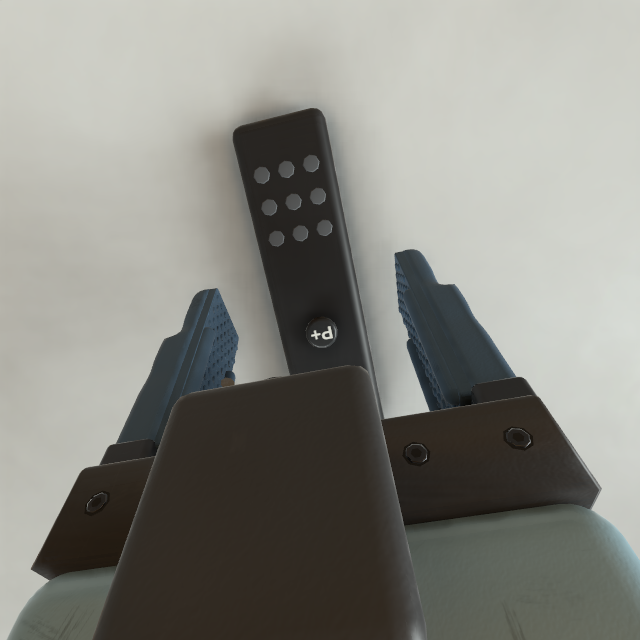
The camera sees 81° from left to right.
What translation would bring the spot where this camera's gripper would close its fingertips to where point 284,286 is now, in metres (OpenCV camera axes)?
(-0.014, -0.007, 0.028)

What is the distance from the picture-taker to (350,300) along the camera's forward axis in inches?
7.34

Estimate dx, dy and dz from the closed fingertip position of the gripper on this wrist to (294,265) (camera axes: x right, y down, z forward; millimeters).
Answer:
(-9, -18, 26)

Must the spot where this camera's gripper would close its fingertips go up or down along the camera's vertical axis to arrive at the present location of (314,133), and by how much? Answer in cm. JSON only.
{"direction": "up", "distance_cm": 7.7}

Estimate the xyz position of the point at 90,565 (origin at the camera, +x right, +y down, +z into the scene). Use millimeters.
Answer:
(-39, 42, 63)

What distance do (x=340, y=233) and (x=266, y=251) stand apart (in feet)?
0.123

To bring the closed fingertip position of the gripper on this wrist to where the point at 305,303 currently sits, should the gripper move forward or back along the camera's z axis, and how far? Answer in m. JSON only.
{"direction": "forward", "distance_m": 0.030}

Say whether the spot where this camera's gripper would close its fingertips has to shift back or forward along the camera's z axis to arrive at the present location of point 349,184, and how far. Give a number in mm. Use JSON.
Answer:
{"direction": "forward", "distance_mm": 34}

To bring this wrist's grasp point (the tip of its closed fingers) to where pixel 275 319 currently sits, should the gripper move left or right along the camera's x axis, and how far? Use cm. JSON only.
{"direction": "left", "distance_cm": 2.1}

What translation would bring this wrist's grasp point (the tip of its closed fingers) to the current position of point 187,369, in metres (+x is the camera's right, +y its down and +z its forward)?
(-0.037, 0.025, -0.044)

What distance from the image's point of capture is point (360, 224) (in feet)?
0.643

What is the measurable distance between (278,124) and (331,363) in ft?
0.387

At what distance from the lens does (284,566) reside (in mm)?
36

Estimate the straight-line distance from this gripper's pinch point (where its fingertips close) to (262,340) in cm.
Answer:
6.4

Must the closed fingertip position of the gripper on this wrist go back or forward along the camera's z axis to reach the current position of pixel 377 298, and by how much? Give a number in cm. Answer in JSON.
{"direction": "forward", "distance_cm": 4.6}

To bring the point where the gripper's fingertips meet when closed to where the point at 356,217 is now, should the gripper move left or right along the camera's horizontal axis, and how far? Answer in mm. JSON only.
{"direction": "right", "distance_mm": 23}

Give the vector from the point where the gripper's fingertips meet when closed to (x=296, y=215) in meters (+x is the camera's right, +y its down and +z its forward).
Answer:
(-0.008, -0.041, 0.021)

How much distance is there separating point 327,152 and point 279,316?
0.082 meters

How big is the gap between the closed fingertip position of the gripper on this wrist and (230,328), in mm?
37

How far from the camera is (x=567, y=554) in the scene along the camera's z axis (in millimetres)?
50
